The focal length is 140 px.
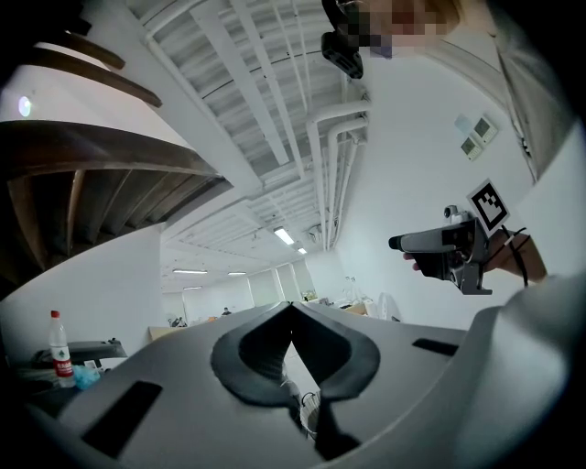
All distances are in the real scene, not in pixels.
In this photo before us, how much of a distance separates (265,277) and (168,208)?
5092 mm

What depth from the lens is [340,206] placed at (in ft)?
7.67

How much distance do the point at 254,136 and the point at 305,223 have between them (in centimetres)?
258.4

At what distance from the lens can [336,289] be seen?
536.2cm

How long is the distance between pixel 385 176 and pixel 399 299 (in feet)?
5.07

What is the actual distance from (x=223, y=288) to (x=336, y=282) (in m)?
4.84

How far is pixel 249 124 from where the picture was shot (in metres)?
1.00

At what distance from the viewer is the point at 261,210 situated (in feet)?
7.90

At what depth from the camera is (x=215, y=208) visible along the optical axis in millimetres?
1561

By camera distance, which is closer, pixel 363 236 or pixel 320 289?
pixel 363 236

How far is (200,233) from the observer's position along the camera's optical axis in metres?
2.40

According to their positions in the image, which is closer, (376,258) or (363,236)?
(376,258)

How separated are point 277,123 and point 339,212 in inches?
77.41

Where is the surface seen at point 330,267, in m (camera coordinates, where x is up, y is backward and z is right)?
(-1.275, -5.572, 1.614)

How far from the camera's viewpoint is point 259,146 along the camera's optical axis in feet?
4.10

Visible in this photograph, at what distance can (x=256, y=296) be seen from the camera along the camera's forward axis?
5.78m

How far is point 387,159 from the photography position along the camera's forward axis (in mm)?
907

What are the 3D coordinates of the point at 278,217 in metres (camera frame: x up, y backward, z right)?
(0.409, -2.819, -0.257)

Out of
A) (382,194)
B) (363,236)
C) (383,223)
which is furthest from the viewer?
(363,236)

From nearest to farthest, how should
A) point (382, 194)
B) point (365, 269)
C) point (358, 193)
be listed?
point (382, 194) → point (358, 193) → point (365, 269)

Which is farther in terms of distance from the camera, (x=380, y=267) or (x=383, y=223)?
(x=380, y=267)

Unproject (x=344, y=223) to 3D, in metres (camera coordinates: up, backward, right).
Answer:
(0.323, -3.196, 1.285)

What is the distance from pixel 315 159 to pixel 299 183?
84.0 centimetres
